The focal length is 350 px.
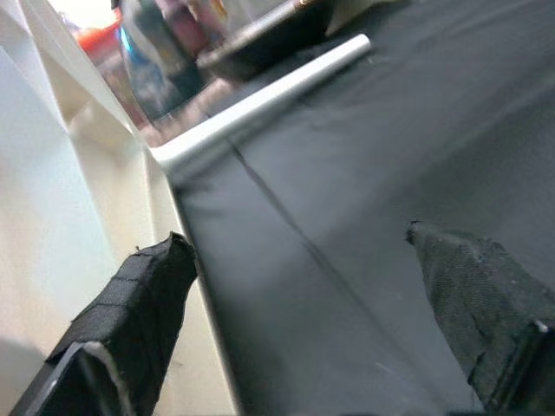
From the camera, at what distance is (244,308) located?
226 mm

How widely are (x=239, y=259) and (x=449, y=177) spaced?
6.24 inches

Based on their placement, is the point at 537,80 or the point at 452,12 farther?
the point at 452,12

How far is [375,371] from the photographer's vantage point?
153 millimetres

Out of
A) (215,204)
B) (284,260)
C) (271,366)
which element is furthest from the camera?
(215,204)

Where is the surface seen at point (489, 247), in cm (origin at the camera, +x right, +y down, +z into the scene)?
(4.4, 0.8, 7.4)

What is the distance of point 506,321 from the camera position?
0.06 m

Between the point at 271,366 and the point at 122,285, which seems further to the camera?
the point at 271,366

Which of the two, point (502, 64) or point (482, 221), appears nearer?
point (482, 221)

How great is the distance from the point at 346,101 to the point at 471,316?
1.136ft

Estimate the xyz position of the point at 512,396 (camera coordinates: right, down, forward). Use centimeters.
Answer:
(4.1, 3.4, 6.3)

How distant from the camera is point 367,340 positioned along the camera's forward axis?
0.546 ft

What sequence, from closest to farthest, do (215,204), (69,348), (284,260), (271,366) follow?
(69,348), (271,366), (284,260), (215,204)

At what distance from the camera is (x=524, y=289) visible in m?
0.06

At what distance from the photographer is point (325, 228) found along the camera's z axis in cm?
25.0

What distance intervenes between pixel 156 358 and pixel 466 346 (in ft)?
0.22

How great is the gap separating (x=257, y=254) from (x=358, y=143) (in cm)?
13.6

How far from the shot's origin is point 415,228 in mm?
101

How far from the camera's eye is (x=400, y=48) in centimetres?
41.9

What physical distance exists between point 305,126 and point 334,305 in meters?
0.24

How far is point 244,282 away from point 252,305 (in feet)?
0.08

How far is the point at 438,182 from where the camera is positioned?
224 millimetres

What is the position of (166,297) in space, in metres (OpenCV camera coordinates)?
(-0.027, 0.021, 0.082)
